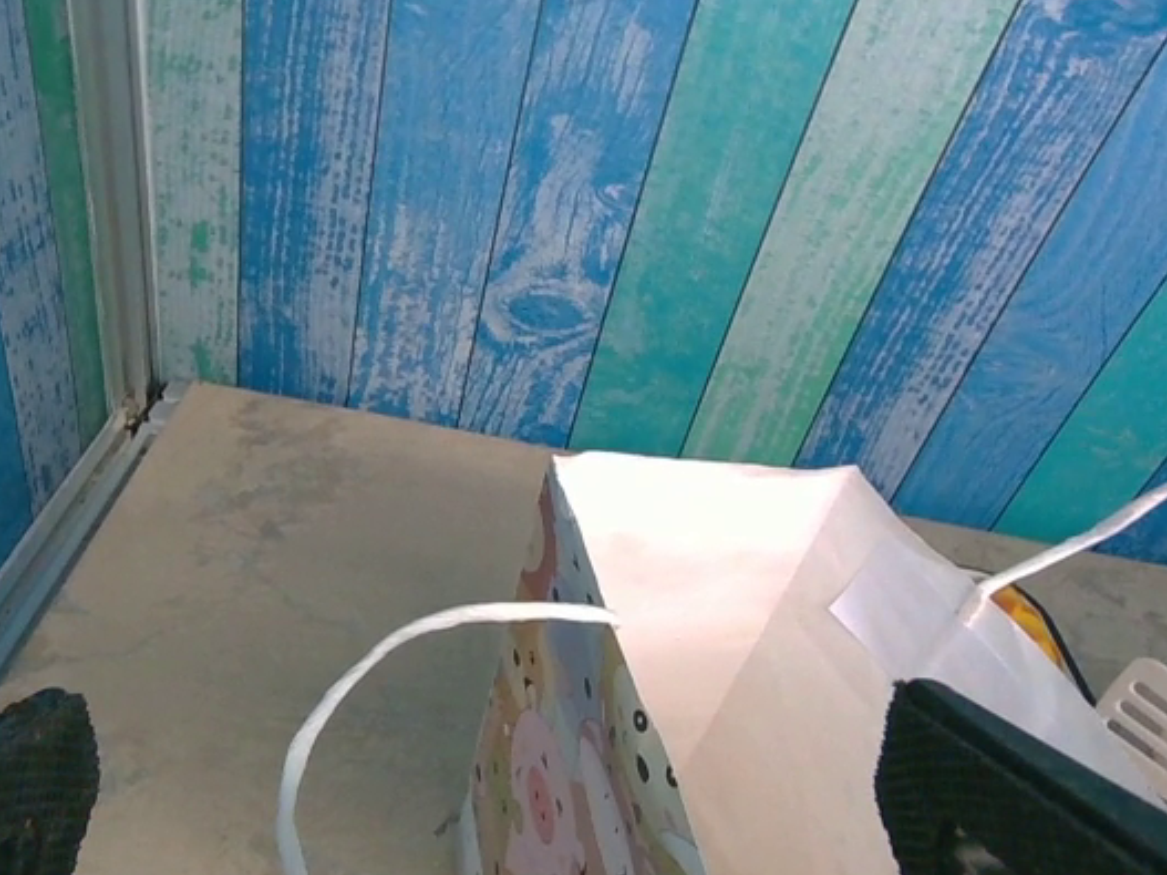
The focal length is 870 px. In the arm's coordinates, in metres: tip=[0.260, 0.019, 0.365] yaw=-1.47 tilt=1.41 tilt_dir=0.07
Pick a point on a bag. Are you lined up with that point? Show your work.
Bag: pixel (592, 827)
Where the gripper would land if lowered vertically: below the image
Gap right in the image ≈ 0.057 m
Gap up in the image ≈ 0.076 m
Image right, in the arm's axes = (cos(yaw), sin(yaw)) = (cos(-1.47), sin(-1.47)) = (0.101, -0.995)
Image up, in the arm's axes = (-sin(yaw), cos(yaw)) = (0.995, 0.101)
Move = gap right × image right + gap up × image up = 0.057 × (0.101, -0.995) + 0.076 × (0.995, 0.101) = (0.081, -0.049) m
Goal = tip + move = (0.260, 0.019) + (0.081, -0.049) = (0.341, -0.030) m
Length of the move = √(0.081² + (-0.049)²) = 0.095 m
Lined up (within 0.02 m)? 0.095 ≥ 0.02, so no
